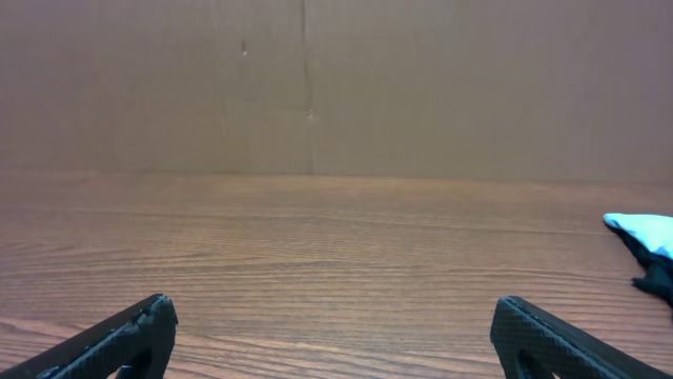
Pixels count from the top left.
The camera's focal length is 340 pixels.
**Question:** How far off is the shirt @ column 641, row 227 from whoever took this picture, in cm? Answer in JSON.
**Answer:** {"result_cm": 41.9}

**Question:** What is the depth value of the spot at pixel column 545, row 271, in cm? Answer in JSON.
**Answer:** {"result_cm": 38.7}

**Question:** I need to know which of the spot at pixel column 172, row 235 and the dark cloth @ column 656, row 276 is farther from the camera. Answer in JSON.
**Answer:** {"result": "spot at pixel column 172, row 235"}

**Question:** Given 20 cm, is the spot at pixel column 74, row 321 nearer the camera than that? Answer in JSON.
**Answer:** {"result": false}

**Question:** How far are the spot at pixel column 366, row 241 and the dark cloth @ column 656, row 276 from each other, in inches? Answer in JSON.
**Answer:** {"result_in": 12.3}

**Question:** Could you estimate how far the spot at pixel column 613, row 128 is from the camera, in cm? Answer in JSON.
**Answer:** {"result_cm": 55.0}

